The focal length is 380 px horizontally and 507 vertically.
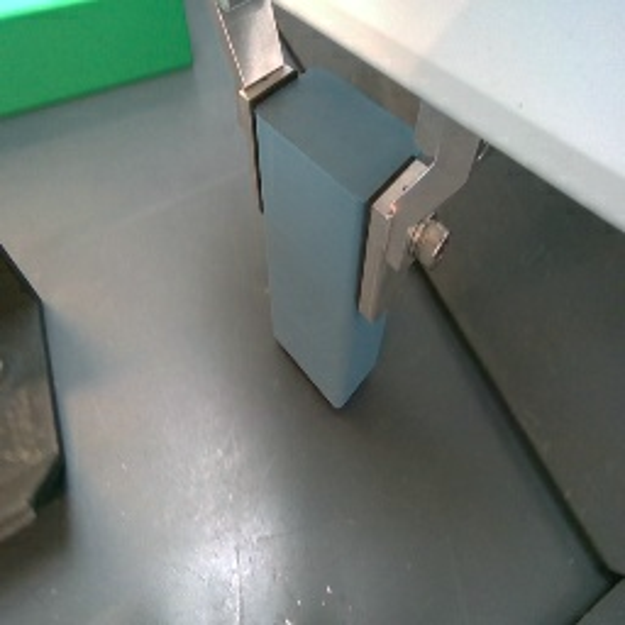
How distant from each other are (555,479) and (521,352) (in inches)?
1.83

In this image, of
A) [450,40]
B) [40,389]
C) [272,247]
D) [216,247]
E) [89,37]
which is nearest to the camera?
[450,40]

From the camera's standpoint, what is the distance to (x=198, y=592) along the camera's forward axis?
162 mm

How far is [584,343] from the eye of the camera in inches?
6.83

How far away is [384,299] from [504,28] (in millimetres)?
75

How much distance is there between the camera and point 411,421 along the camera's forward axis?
0.197m

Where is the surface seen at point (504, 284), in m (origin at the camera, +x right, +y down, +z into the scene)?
(0.103, -0.011, 0.197)

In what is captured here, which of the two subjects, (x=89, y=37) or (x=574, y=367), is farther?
(x=89, y=37)

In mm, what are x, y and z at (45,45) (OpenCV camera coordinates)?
(-180, -139, 261)

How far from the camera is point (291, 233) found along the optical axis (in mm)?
142

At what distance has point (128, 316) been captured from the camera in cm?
21.4

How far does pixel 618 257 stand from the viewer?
0.549 ft

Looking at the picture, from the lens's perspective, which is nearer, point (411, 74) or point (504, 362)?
point (411, 74)

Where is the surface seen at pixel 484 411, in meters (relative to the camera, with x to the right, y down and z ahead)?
(0.095, 0.039, 0.201)

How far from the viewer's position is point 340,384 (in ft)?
0.568

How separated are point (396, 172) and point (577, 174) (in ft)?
0.180

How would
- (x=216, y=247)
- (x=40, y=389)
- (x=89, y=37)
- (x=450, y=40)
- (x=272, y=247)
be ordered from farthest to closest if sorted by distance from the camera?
1. (x=89, y=37)
2. (x=216, y=247)
3. (x=40, y=389)
4. (x=272, y=247)
5. (x=450, y=40)

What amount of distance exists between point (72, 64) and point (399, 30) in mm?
289

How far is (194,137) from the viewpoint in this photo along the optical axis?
0.904 feet

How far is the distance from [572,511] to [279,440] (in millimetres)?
138

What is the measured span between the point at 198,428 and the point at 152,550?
0.045 m

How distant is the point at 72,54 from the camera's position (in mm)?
270

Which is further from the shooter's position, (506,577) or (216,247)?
(216,247)
